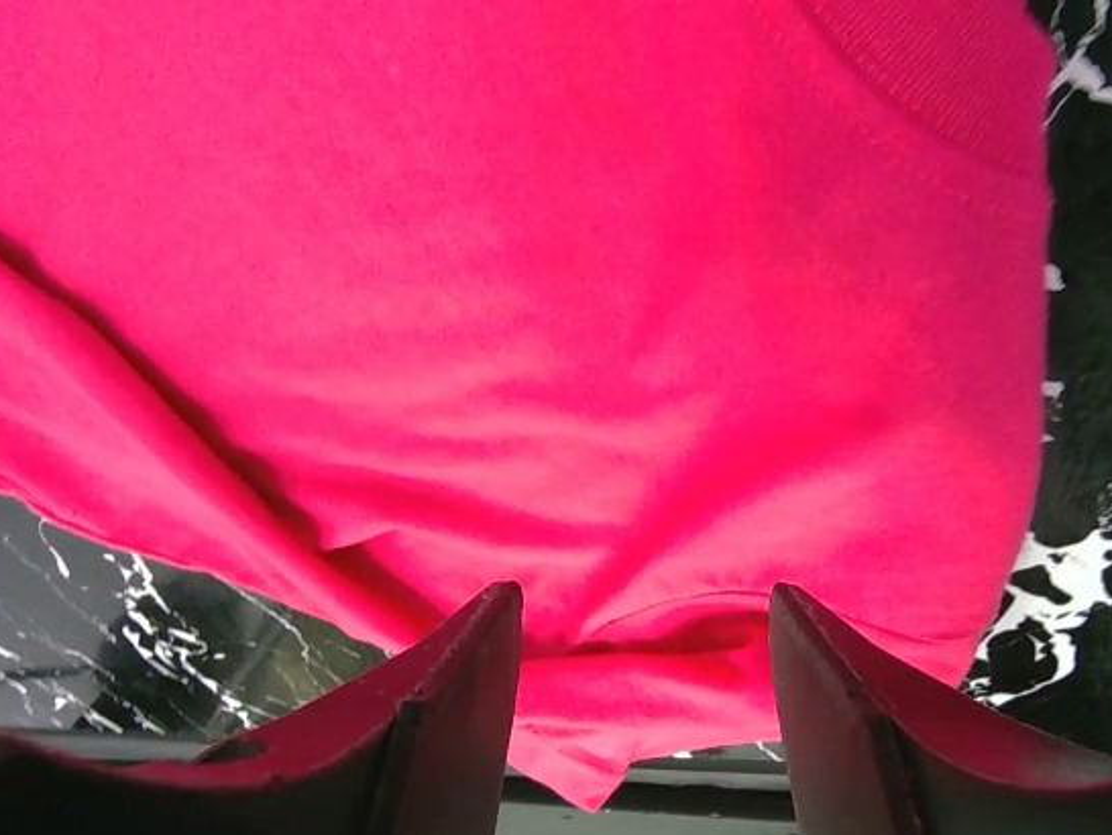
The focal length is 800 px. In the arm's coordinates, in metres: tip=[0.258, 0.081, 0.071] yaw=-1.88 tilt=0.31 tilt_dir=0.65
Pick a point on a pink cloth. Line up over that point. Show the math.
Pink cloth: at (628, 306)
Going straight down, the gripper lands at: (699, 444)
Offset right in the image ≈ -0.020 m
Offset up in the image ≈ 0.027 m
Image right, in the arm's axes = (cos(yaw), sin(yaw)) = (cos(-1.88), sin(-1.88)) = (-0.304, -0.953)
Image up, in the arm's axes = (-sin(yaw), cos(yaw)) = (0.953, -0.304)
Move = offset right · image right + offset up · image up = -0.020 · (-0.304, -0.953) + 0.027 · (0.953, -0.304) = (0.032, 0.011) m
New position = tip + move = (0.258, 0.081) + (0.032, 0.011) = (0.290, 0.092) m
Distance to move = √(0.032² + 0.011²) = 0.034 m
Lined up already (within 0.02 m)? 0.034 ≥ 0.02, so no
